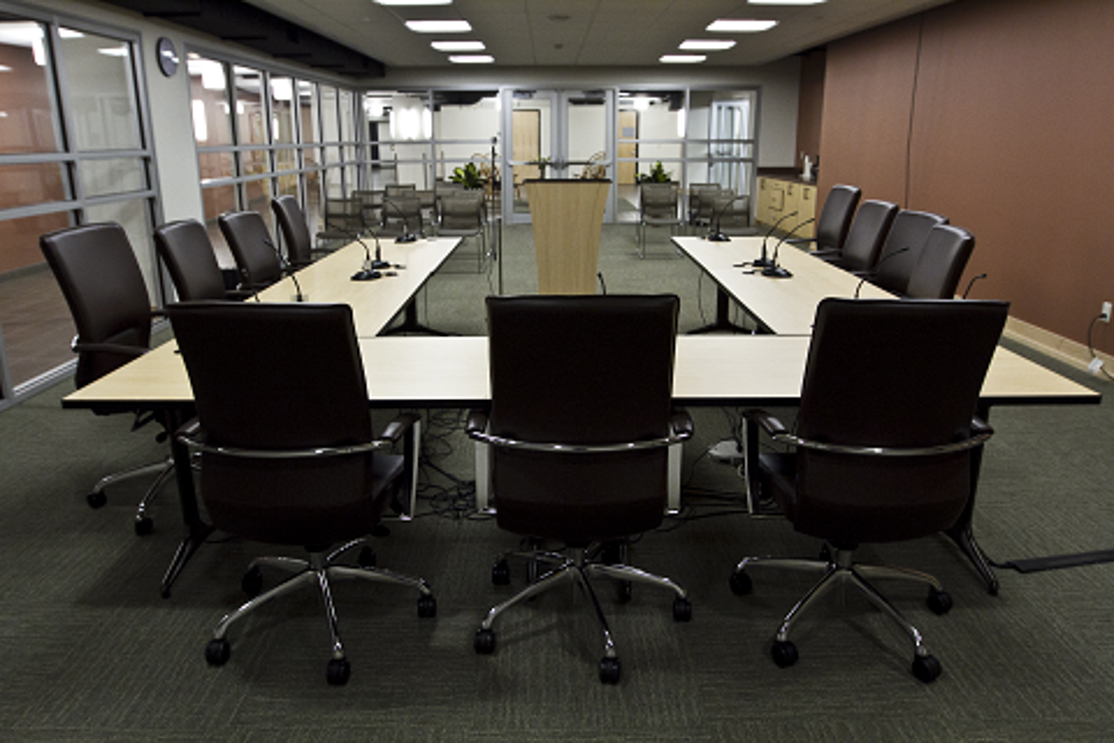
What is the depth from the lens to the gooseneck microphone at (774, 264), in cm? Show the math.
Opposite edges: (809, 218), (775, 278)
Actual span across the view ≈ 37.7 cm
Span in pixels = sqrt((809 - 775)^2 + (278 - 218)^2) = 69 px
Focal length ≈ 800 px
Distance from the camera = focal length * actual span / span in pixels = 800 * 37.7 / 69 = 437.1 cm
